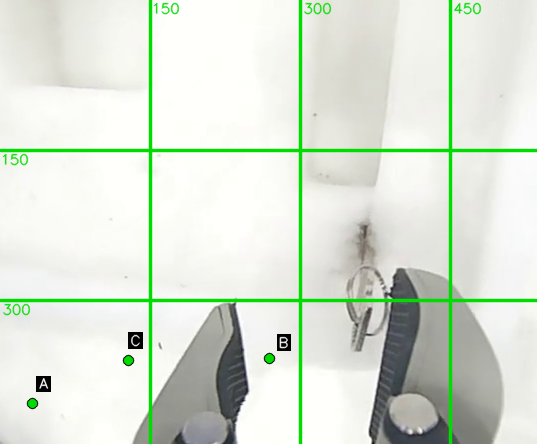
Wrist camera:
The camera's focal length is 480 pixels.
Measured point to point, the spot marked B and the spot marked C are 70 mm apart.
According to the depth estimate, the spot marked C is 225 mm from the camera.
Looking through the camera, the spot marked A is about 250 mm away.
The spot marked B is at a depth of 203 mm.
